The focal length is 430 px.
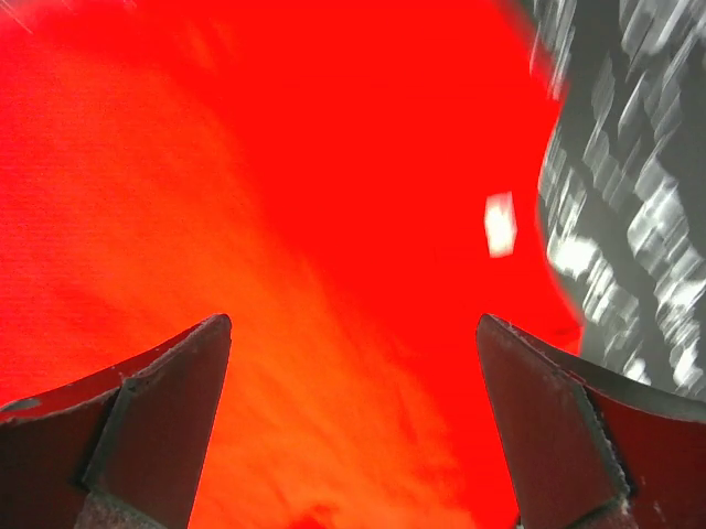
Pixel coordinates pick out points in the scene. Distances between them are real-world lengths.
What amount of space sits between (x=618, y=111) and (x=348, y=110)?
0.553 feet

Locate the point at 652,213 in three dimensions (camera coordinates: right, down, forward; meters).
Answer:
(0.191, -0.036, 0.276)

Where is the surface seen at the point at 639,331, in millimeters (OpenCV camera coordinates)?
(195, 43, 296)

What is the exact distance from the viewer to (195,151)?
29.9cm

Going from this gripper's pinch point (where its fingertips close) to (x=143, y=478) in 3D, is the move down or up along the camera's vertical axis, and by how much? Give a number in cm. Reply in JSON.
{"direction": "down", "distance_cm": 2.4}

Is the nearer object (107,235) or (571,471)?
(571,471)

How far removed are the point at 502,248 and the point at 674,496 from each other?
9.54 inches

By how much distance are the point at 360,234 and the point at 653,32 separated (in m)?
0.213

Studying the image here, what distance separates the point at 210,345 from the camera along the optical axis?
12.9cm

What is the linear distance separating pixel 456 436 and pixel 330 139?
23.9 centimetres

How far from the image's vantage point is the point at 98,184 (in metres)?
0.312

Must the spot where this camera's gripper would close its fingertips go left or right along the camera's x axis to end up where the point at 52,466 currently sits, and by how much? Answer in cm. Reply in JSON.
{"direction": "left", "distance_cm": 4.3}

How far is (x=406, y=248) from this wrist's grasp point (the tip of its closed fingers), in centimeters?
15.9

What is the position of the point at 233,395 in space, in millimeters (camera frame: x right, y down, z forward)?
(-99, 100, 343)

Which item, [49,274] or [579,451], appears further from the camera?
[49,274]

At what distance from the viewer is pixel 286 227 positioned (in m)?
0.306

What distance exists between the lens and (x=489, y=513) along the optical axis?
0.343 meters

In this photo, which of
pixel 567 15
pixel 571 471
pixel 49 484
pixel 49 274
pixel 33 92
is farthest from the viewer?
pixel 49 274

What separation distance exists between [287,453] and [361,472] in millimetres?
62

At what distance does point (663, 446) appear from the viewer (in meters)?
0.059

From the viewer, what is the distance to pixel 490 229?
0.290m

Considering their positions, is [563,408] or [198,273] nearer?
[563,408]

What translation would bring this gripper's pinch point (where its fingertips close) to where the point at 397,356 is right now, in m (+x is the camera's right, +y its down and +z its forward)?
(0.031, 0.045, 0.171)

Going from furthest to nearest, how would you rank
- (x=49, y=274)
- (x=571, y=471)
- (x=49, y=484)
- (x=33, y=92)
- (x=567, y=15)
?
(x=49, y=274) > (x=33, y=92) > (x=567, y=15) > (x=571, y=471) > (x=49, y=484)

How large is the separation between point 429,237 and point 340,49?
0.135m

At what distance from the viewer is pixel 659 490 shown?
0.062 meters

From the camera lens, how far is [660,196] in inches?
10.76
